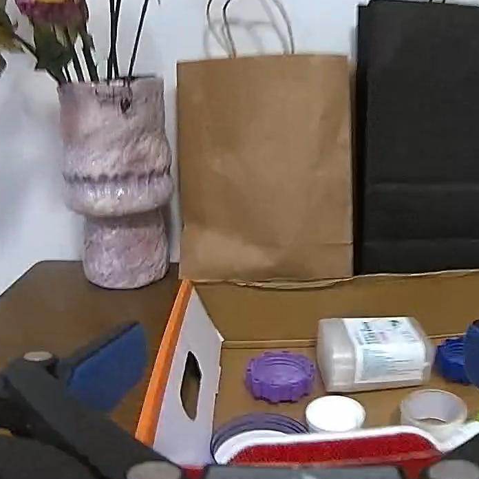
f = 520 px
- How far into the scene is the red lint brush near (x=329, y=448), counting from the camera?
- 10 inches
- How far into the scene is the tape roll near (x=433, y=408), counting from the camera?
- 13 inches
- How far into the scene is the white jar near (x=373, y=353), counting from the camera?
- 15 inches
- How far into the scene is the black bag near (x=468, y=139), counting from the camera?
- 21 inches
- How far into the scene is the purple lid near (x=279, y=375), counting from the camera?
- 15 inches
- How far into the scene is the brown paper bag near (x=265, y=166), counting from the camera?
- 23 inches
